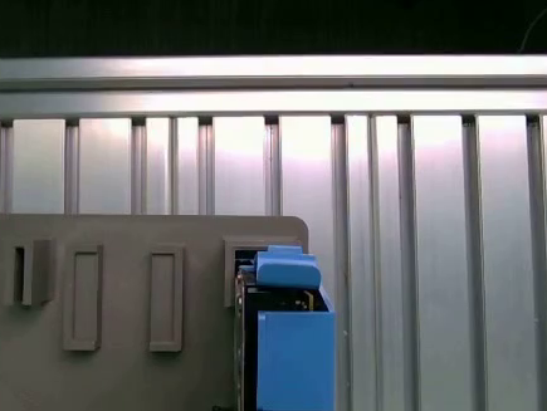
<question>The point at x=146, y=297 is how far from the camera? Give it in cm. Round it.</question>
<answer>The distance between the lens and the point at x=146, y=297 is 28 cm.</answer>
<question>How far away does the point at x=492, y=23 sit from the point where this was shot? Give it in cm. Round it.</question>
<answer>The depth of the point at x=492, y=23 is 115 cm.</answer>
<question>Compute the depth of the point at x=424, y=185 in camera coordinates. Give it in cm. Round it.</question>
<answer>In this image, the depth of the point at x=424, y=185 is roughly 30 cm.</answer>
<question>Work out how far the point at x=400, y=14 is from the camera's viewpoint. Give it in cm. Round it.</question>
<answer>Seen from the camera, the point at x=400, y=14 lies at a depth of 113 cm.</answer>
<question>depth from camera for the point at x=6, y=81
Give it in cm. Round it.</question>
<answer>In this image, the depth of the point at x=6, y=81 is roughly 29 cm.</answer>
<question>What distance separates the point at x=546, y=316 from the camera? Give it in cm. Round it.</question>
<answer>Measured from the camera, the point at x=546, y=316 is 30 cm away.</answer>
